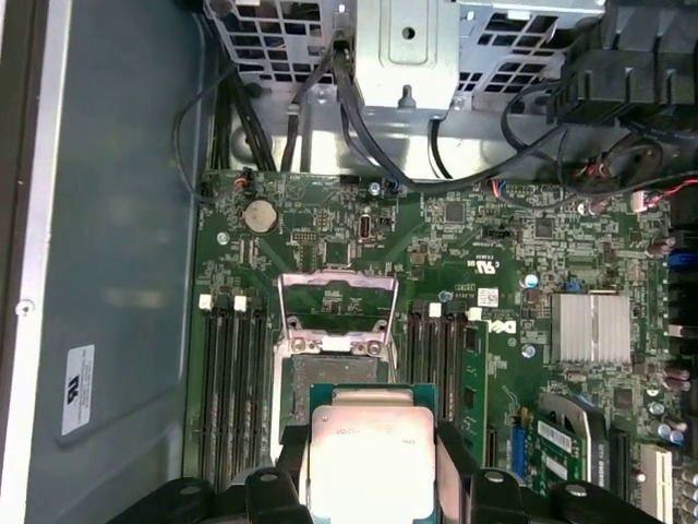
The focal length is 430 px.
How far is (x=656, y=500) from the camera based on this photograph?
257 mm

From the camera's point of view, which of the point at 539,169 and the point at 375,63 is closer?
the point at 375,63

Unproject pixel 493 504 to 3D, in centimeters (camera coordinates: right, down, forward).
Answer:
(3.2, 5.3, 9.5)

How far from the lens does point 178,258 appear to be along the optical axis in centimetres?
25.1

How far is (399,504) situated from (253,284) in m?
0.162

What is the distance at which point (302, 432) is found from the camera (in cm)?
14.3

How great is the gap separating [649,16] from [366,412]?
0.737ft

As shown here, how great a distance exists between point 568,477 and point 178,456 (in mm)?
217

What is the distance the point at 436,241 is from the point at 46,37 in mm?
215

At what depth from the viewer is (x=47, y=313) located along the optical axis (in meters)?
0.138

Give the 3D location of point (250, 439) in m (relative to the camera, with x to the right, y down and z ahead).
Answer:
(-0.058, 0.105, 0.261)

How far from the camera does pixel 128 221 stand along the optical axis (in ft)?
0.615

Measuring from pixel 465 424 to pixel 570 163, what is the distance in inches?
7.06

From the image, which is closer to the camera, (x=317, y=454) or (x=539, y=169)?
(x=317, y=454)

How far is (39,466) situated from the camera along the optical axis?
137mm

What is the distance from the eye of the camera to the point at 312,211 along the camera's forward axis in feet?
0.903

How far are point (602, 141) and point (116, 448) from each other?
1.057ft

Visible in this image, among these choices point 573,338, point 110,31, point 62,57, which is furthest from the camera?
point 573,338

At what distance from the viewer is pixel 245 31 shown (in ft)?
0.762

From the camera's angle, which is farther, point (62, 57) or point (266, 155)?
point (266, 155)

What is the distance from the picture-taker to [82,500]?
16.2cm

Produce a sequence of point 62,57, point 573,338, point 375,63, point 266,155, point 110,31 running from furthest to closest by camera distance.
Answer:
point 266,155 > point 573,338 > point 375,63 > point 110,31 > point 62,57

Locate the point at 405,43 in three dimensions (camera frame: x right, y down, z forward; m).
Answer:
(0.027, -0.103, 0.199)
